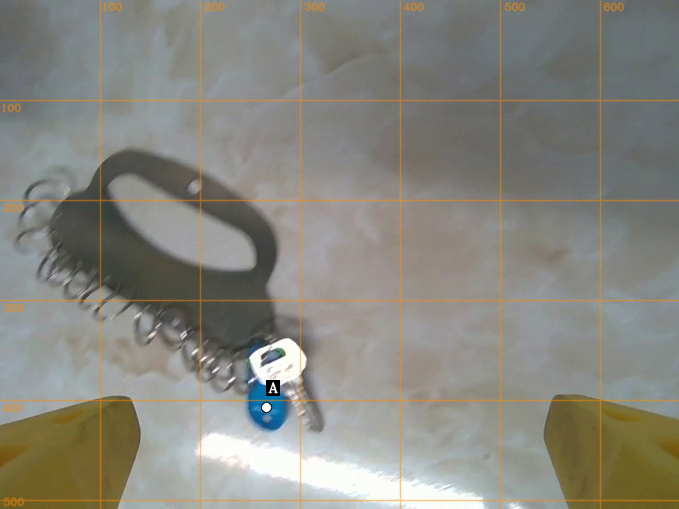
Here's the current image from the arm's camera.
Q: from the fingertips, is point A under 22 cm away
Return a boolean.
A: True
